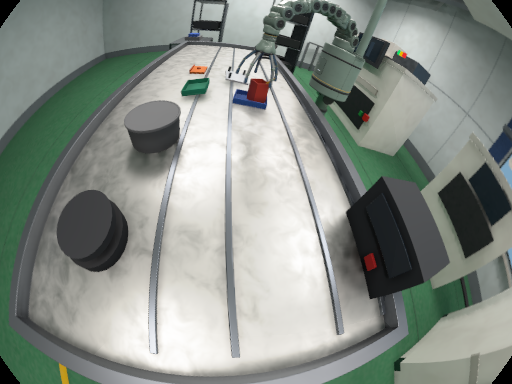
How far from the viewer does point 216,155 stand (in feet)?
1.810

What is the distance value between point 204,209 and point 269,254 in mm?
189

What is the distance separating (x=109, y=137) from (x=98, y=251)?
0.473 m

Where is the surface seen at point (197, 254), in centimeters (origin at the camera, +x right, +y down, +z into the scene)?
(-12.6, 13.5, 36.6)

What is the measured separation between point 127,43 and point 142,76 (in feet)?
19.160

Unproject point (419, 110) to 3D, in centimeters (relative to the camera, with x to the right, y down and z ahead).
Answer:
(256.1, -127.7, 184.7)

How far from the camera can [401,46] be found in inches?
103.63

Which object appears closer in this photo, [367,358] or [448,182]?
[367,358]

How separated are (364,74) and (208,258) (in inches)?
127.67

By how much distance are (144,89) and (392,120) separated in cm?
299.3

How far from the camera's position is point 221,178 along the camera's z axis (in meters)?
0.502

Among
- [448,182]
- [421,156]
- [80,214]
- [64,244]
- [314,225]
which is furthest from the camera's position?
[421,156]

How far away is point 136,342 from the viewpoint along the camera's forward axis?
0.713 ft

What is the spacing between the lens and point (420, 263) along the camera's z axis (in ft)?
0.828

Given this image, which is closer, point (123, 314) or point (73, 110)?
point (123, 314)

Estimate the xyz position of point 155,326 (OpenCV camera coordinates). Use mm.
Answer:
(-191, 256, 245)

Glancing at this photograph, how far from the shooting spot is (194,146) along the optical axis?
0.556 metres

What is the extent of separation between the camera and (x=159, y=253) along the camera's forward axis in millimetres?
336

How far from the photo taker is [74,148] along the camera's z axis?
15.62 inches

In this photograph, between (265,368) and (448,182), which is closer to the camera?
(265,368)

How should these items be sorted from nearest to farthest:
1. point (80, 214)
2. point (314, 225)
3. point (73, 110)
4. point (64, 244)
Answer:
1. point (64, 244)
2. point (80, 214)
3. point (314, 225)
4. point (73, 110)

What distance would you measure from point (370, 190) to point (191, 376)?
60.0 cm

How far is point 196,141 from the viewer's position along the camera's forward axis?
572 millimetres
